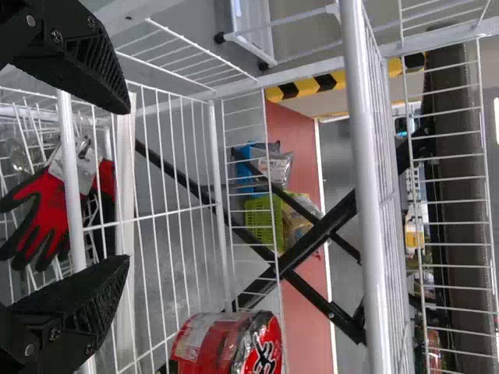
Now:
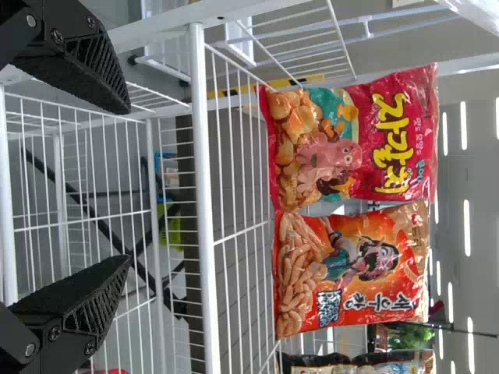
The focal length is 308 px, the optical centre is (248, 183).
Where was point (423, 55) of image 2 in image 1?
hidden
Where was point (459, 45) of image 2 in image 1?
out of view
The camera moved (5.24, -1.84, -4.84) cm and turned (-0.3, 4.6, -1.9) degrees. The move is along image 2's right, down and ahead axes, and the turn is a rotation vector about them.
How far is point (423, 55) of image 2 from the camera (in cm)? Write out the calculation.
Same point in image 1: hidden, so can't triangulate
Depth by eye ≈ 123.4 cm
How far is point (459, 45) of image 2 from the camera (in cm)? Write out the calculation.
Same point in image 1: out of view, so can't triangulate
Depth by eye ≈ 117.8 cm
